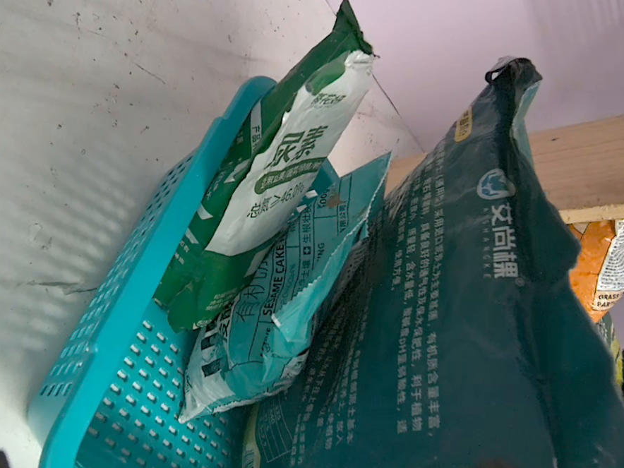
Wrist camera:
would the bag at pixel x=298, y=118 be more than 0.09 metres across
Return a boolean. False
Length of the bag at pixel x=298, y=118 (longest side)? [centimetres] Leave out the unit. 21.5
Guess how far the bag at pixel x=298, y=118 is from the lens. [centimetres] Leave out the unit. 22.2
